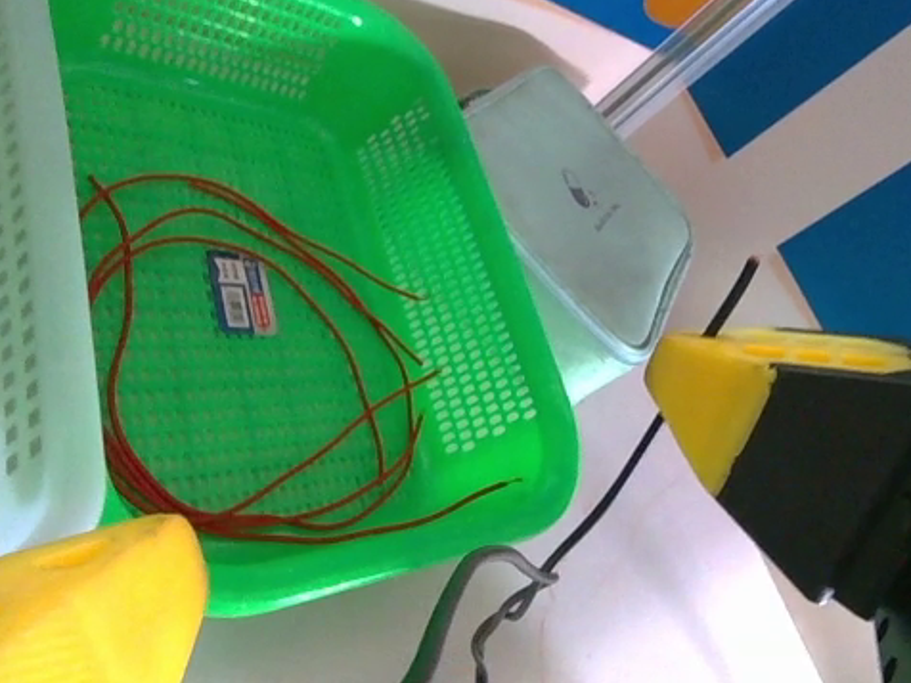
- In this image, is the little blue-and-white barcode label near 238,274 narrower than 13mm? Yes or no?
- No
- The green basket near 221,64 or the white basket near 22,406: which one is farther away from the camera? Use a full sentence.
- Between the white basket near 22,406 and the green basket near 221,64, the one that lies farther from the camera is the green basket.
